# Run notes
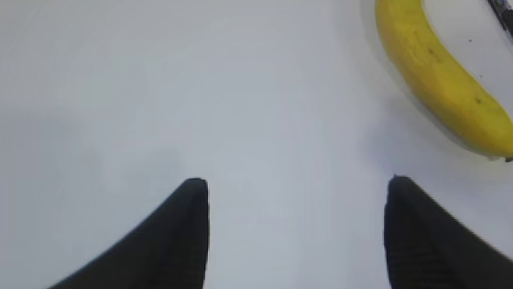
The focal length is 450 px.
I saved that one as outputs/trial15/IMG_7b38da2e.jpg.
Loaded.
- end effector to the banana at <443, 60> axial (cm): 22.9
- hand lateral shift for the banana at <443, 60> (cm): 11.3 to the right
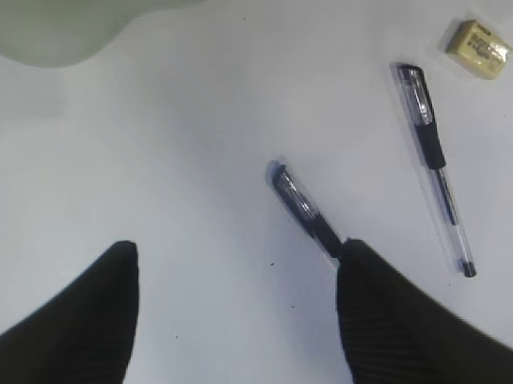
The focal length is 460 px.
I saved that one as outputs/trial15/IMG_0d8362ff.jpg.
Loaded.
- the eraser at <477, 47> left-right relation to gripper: right
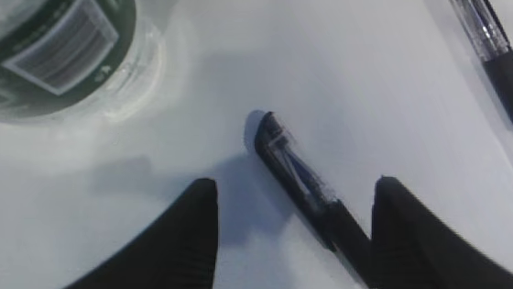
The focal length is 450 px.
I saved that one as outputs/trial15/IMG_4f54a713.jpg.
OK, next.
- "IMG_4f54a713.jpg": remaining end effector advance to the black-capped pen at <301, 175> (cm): 3.4
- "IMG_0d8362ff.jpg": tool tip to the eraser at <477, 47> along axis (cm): 17.8
